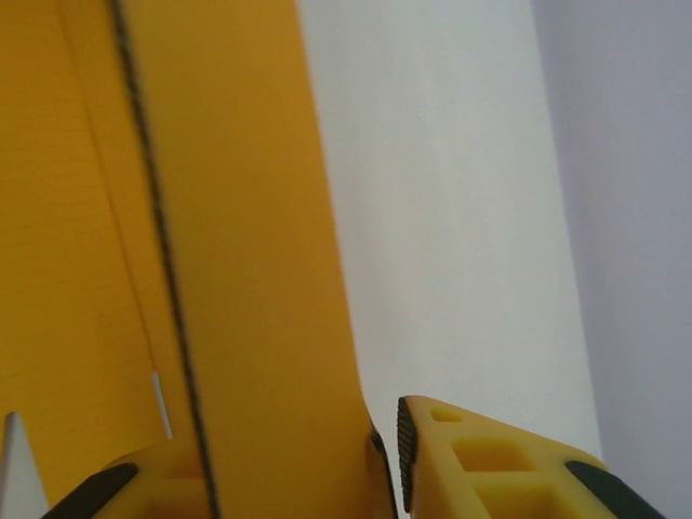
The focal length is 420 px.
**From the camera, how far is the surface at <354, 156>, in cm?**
approximately 21.4 centimeters

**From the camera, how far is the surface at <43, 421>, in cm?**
approximately 12.3 centimeters

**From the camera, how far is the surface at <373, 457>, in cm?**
approximately 6.5 centimeters

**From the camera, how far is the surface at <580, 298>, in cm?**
approximately 44.0 centimeters

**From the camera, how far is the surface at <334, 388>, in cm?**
approximately 6.1 centimeters

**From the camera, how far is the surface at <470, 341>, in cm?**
approximately 28.7 centimeters

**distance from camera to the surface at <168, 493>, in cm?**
approximately 5.8 centimeters

